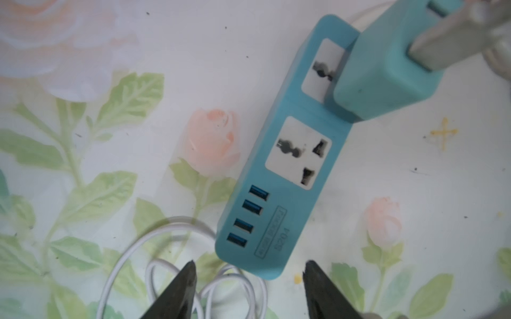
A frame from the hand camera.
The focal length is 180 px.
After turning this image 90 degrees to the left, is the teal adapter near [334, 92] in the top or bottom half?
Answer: top
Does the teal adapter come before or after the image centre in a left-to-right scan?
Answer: after
